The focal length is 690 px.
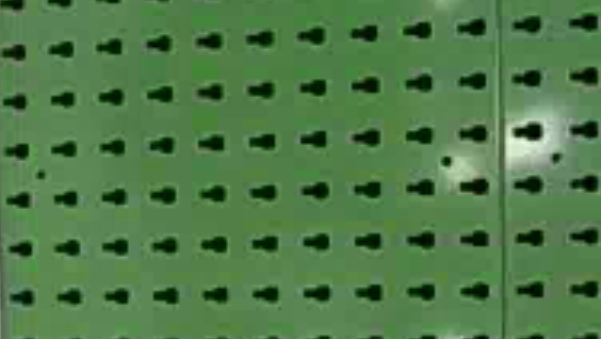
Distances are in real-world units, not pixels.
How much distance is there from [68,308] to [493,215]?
39.7cm

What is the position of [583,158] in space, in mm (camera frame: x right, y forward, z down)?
(240, 633, -7)

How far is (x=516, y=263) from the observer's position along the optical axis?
2.073 ft

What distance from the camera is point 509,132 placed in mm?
629

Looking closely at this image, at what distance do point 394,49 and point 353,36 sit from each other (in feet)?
0.12

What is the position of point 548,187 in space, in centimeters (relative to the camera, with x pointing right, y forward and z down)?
(21.1, 63.0, 1.7)

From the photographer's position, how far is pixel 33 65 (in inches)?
24.98

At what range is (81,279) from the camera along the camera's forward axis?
62.9cm

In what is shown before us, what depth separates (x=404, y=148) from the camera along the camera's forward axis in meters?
0.63

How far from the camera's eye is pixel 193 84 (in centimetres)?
62.0

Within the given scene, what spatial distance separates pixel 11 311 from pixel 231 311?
0.722 ft

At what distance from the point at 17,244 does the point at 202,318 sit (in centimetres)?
19.8

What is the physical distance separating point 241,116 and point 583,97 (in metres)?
0.29

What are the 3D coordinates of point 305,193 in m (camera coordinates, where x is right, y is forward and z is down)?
(0.003, 0.635, 0.023)

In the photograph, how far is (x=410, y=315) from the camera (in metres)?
0.63

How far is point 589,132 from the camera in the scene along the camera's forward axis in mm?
642

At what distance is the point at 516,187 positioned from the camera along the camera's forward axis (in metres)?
0.63

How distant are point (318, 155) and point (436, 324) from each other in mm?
185
